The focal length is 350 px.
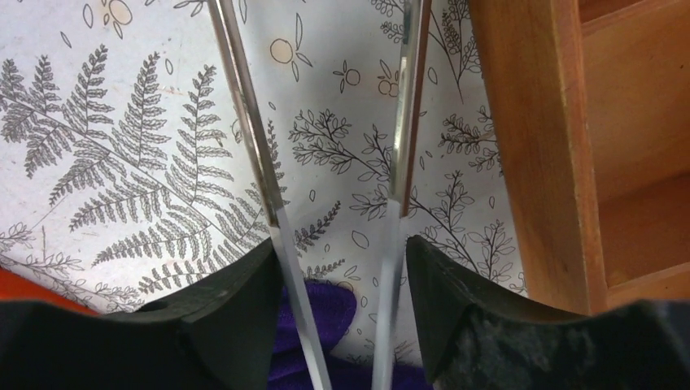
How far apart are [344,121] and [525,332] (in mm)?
105

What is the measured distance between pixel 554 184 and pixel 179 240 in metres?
0.15

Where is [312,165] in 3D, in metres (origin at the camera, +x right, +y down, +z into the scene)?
(-0.014, -0.014, 0.144)

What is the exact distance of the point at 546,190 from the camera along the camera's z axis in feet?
0.39

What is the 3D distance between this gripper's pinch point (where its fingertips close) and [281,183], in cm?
3.7

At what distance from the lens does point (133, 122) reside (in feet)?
0.44

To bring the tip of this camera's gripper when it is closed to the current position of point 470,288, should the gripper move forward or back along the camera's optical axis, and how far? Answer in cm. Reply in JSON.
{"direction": "back", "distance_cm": 6.1}

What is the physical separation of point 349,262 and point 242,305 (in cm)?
7.7

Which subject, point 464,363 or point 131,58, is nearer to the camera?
point 464,363

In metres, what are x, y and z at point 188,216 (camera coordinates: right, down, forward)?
(-0.068, 0.007, 0.148)

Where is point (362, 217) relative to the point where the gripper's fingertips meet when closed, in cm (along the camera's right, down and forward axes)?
(0.7, -1.0, 0.4)

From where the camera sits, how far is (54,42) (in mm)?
122

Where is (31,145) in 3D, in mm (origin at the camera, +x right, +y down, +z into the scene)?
(-122, -21, 134)

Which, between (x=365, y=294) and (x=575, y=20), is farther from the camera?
(x=365, y=294)

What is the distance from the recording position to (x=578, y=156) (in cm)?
9.8

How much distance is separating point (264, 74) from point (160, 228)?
0.08 meters

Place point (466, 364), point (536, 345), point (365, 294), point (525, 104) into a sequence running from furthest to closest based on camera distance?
1. point (365, 294)
2. point (525, 104)
3. point (466, 364)
4. point (536, 345)

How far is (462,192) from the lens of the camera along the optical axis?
15.2 cm

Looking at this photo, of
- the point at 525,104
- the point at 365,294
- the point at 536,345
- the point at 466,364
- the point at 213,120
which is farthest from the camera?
the point at 365,294

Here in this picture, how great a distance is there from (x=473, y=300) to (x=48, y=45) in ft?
0.53

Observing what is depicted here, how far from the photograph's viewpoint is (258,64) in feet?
0.42

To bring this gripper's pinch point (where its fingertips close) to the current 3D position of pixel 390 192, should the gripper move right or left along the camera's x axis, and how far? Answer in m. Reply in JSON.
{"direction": "right", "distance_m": 0.018}

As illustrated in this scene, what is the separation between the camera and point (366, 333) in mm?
176

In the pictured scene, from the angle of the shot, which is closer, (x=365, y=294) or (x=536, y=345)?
(x=536, y=345)

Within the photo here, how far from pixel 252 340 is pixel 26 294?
0.12 m

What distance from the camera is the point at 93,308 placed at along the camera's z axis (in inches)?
6.35

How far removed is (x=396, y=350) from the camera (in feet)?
0.59
